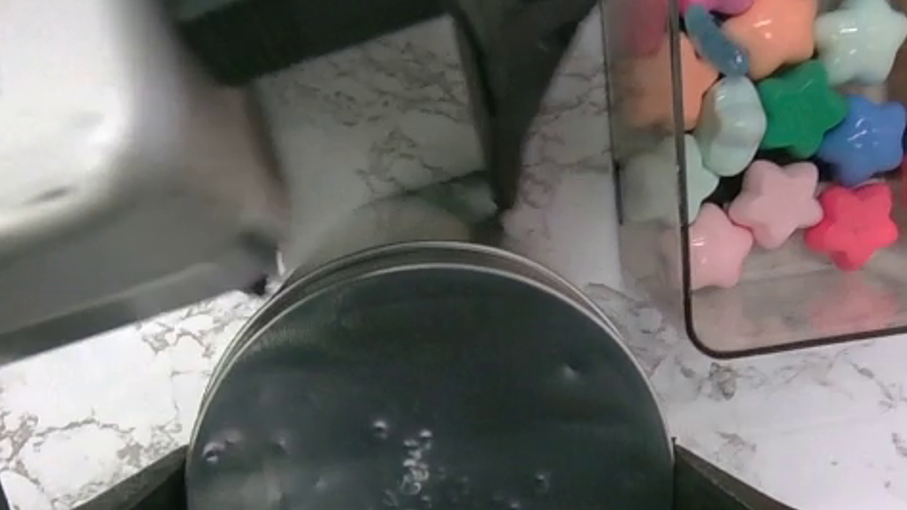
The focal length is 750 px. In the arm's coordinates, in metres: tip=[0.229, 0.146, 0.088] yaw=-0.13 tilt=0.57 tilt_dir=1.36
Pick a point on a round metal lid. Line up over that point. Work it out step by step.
Round metal lid: pixel (432, 457)
Going straight down, the gripper lands at: (429, 469)
Gap right in the picture ≈ 0.000 m
Gap up in the picture ≈ 0.012 m
Picture right, in the arm's axes = (cos(yaw), sin(yaw)) = (cos(-0.13), sin(-0.13)) = (0.992, -0.130)
Picture up, in the arm's axes = (-sin(yaw), cos(yaw)) = (0.130, 0.992)
Move = gap right × picture right + gap up × picture up = 0.000 × (0.992, -0.130) + 0.012 × (0.130, 0.992) = (0.002, 0.012) m
New position = tip + move = (0.229, 0.146) + (0.002, 0.012) = (0.231, 0.158) m
Length of the move = √(0.002² + 0.012²) = 0.012 m
Already lined up (within 0.02 m)? 0.012 < 0.02, so yes
